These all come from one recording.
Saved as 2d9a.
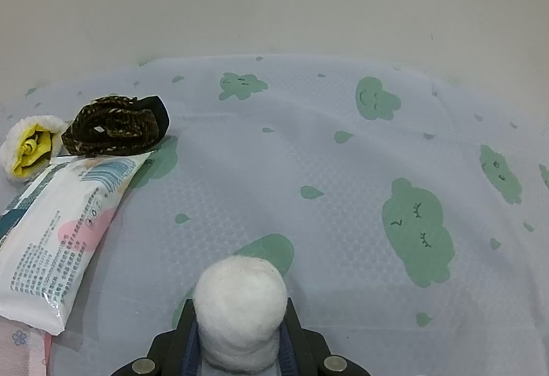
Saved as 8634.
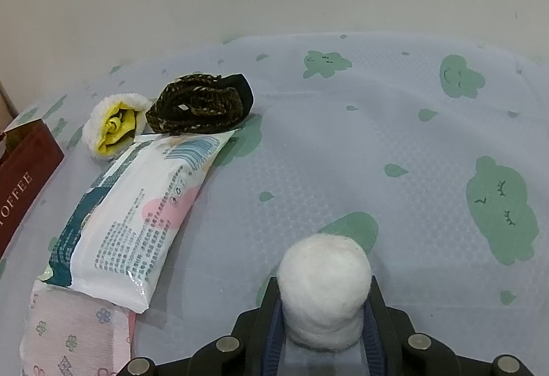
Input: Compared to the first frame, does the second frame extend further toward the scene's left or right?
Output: left
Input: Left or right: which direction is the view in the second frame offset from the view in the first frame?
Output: left
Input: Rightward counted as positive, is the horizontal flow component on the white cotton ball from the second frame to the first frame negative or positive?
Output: negative
